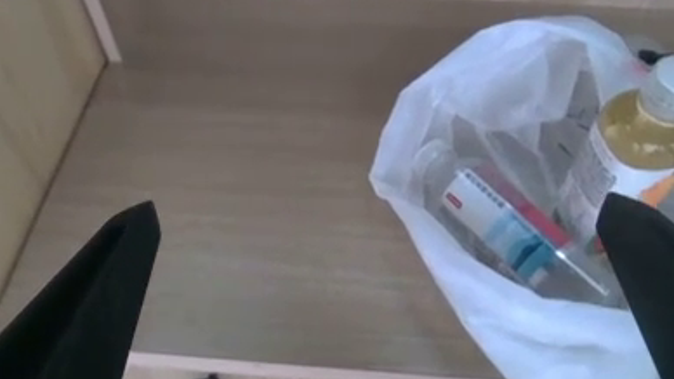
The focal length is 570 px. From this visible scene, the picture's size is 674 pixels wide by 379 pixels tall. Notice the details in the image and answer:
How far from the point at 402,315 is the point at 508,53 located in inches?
9.69

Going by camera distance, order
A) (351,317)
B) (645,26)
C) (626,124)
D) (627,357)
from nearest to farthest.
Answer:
1. (627,357)
2. (626,124)
3. (351,317)
4. (645,26)

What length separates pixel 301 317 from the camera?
0.451 meters

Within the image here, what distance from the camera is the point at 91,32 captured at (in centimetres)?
60.2

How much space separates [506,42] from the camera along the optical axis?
510mm

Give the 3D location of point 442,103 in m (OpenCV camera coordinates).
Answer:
(0.093, -0.076, 0.534)

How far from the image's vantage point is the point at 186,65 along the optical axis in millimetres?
635

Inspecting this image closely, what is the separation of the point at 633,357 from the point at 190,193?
0.373 meters

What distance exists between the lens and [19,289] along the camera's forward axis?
46.1cm

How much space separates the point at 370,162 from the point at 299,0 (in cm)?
26.4

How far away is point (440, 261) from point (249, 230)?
17.4 cm

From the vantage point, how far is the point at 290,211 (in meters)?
0.517

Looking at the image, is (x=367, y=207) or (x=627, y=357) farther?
(x=367, y=207)

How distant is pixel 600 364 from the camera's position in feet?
1.192

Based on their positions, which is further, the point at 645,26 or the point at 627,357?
the point at 645,26

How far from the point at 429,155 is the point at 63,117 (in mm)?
345

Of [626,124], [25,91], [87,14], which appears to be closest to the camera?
[626,124]

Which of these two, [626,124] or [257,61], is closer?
[626,124]

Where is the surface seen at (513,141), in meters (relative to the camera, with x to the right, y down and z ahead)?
(0.168, -0.044, 0.570)

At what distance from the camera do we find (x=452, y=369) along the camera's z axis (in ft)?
1.403

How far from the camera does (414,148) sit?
51.0 centimetres

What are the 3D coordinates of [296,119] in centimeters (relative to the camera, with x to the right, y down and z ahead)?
(-4.3, -6.9, 59.0)

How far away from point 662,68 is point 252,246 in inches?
12.81
